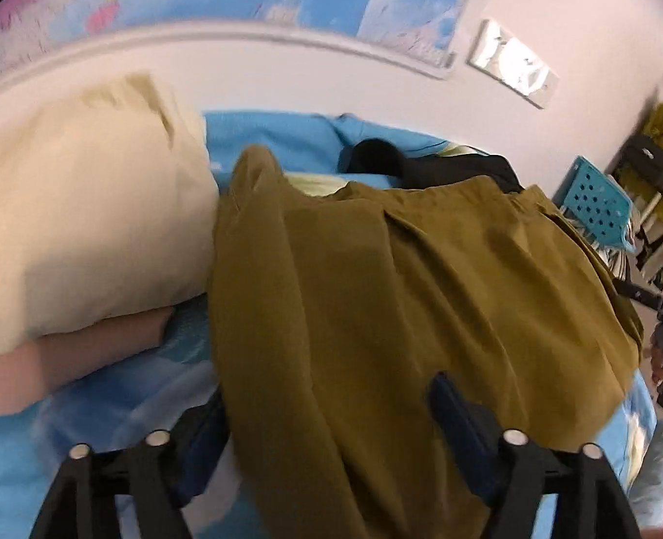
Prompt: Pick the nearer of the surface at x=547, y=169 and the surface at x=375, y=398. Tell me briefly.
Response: The surface at x=375, y=398.

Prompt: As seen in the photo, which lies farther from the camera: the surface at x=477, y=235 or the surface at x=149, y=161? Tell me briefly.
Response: The surface at x=477, y=235 is farther.

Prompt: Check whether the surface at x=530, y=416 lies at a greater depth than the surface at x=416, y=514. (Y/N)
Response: Y.

